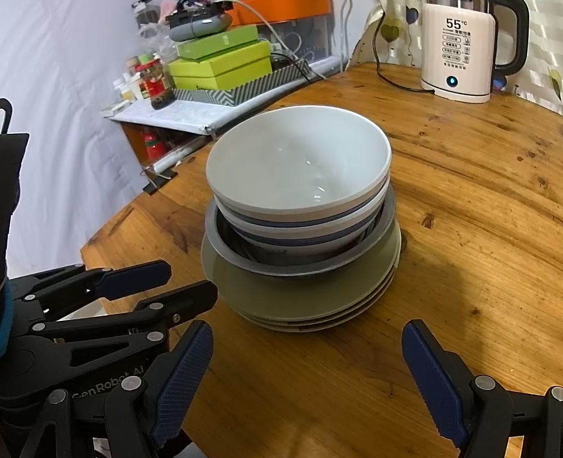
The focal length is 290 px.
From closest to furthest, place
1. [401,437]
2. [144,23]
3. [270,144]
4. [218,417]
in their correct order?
[401,437]
[218,417]
[270,144]
[144,23]

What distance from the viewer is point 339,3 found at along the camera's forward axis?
60.2 centimetres

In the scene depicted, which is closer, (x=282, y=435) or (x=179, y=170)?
(x=282, y=435)

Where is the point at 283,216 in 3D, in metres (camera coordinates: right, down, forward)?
(0.001, -0.006, 0.136)

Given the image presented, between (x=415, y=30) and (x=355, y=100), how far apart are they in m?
0.30

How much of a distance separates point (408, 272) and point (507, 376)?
11.2 cm

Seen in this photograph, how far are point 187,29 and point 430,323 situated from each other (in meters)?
0.68

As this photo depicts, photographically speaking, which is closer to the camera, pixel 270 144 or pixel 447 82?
pixel 270 144

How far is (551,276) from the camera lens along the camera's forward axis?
0.16 meters

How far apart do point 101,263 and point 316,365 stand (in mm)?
272

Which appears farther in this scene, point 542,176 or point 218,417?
point 542,176

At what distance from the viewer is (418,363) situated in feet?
0.29

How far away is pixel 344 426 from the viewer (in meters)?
0.14

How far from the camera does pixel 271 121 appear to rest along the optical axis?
20.3 cm

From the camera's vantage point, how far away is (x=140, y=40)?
2.750 feet

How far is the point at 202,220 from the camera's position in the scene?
0.30 meters

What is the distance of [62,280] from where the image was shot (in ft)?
0.49

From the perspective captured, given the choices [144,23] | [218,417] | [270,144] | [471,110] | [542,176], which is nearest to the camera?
[218,417]

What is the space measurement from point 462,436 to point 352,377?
119 mm

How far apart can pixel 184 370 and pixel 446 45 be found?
1.794 ft

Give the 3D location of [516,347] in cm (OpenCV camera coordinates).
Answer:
(16.3, 8.1, 13.8)

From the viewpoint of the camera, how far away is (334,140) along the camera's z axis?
0.20 meters

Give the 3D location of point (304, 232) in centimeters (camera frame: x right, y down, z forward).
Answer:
(1.2, 0.2, 14.3)
